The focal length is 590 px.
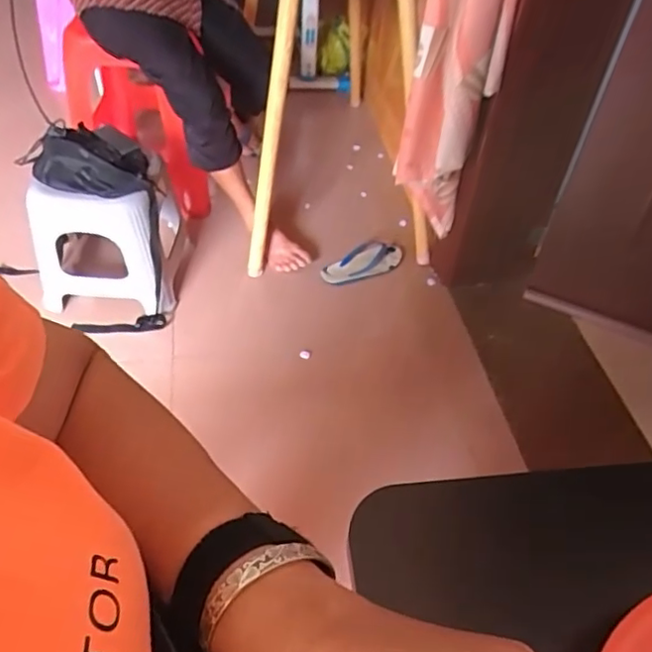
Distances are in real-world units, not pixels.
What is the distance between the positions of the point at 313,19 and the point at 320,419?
1.402 m

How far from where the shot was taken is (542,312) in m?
1.455

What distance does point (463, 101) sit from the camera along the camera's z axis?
106.7 cm

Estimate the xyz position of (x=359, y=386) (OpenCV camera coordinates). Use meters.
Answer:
(0.082, 0.151, 1.457)

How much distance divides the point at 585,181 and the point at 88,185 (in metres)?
1.125

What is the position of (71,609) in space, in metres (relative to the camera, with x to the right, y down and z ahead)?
(-0.073, 0.081, 0.168)

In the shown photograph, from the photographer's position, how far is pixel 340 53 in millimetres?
2297

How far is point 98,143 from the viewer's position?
1.234 meters

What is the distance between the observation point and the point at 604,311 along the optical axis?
1.462 m

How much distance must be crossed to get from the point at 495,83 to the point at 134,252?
0.825 m

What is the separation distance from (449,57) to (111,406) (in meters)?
1.072

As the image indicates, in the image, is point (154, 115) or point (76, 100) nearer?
point (76, 100)

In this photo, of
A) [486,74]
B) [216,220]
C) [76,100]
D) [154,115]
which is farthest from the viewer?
[154,115]

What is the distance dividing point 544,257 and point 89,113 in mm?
1196

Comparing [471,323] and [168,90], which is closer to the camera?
[168,90]

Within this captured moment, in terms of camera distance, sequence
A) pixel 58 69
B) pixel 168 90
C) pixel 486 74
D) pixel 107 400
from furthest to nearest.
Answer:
1. pixel 58 69
2. pixel 168 90
3. pixel 486 74
4. pixel 107 400

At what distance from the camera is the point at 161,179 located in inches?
51.88

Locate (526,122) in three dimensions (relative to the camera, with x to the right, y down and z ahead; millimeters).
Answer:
(420, -427, 1229)

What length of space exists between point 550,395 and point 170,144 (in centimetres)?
119.9

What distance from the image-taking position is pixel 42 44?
2066 millimetres

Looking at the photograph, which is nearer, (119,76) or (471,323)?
(471,323)

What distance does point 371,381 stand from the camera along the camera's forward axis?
56.92 inches

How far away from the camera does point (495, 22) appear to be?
1034mm
